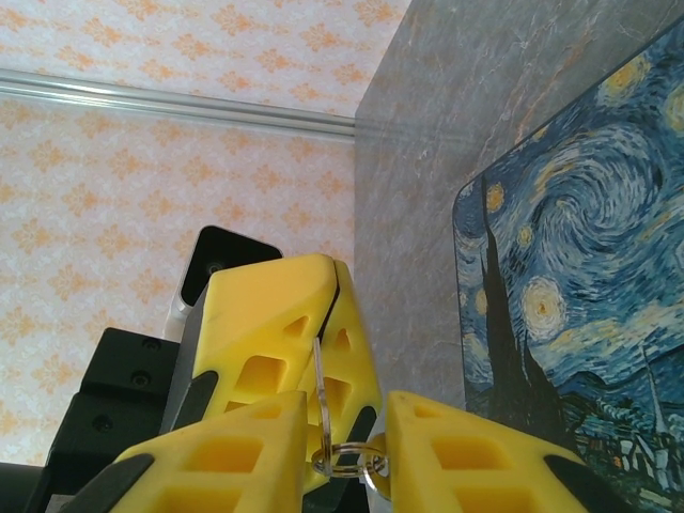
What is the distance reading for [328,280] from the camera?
0.099 m

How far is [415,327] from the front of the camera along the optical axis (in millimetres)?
446

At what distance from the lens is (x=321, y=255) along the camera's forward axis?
0.351 feet

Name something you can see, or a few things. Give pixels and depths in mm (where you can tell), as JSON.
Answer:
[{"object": "box lid", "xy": [577, 300], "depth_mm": 134}, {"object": "wire key ring", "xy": [347, 463]}]

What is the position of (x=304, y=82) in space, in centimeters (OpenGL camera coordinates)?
(-7.3, 29.4, -71.8)

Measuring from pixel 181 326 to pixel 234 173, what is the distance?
63.4 cm

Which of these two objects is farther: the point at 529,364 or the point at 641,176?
the point at 529,364

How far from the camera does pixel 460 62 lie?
38.2cm

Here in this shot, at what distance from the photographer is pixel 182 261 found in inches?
28.36

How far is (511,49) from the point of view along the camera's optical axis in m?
0.304

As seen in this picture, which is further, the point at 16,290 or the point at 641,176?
the point at 16,290

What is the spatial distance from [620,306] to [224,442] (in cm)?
11.2

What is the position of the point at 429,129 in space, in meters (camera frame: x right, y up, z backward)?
(0.088, 0.130, -0.441)

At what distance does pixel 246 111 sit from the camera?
77.7cm

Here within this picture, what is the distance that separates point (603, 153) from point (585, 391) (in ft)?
0.243

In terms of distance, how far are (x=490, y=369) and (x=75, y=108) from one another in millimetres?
833

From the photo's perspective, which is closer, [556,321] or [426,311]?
[556,321]

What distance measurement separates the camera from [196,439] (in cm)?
7.0
